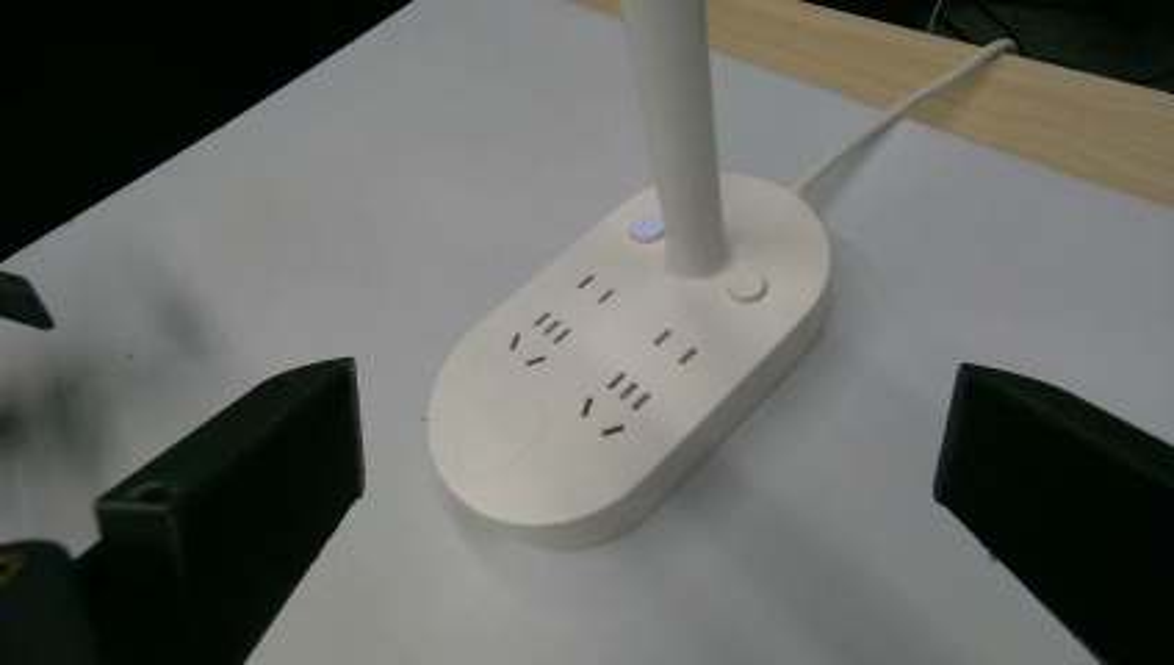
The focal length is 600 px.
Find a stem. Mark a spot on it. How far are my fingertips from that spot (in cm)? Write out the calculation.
Where the fingertips would meet: pixel (633, 378), depth ≈ 11.2 cm
Stem: pixel (676, 126), depth ≈ 18.0 cm
Ahead = object depth - fingertip depth = 18.0 - 11.2 = 6.8 cm
Right of the fingertips ≈ 1.9 cm
Down from the fingertips ≈ -7.1 cm
Straight-line distance = √(ahead² + right² + down²) = √(6.8² + 1.9² + (-7.1)²) = 10.0 cm
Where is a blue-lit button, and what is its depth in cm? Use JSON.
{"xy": [643, 225], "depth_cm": 25.2}
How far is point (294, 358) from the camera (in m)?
0.31
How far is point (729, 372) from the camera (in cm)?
20.7
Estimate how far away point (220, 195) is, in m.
0.41
